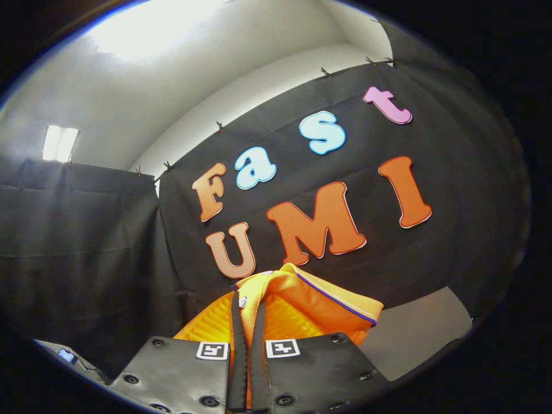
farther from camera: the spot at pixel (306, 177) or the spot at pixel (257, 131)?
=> spot at pixel (257, 131)
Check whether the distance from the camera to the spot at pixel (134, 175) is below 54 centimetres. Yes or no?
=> no
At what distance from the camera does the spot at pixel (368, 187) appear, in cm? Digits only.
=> 73.6
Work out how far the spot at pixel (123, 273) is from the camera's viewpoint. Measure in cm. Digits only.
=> 72.4
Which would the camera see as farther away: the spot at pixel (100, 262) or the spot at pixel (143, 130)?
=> spot at pixel (143, 130)
